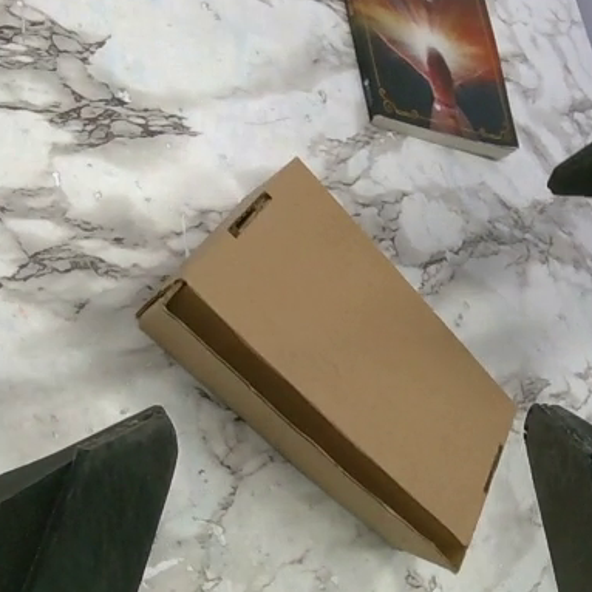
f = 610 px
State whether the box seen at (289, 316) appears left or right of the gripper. My answer: left.
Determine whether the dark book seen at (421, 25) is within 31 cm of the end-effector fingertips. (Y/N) N
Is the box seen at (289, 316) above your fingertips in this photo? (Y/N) Y.
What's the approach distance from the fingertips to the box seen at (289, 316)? Close to 90 mm.
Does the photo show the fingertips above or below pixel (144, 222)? In the photo, the fingertips are below pixel (144, 222).
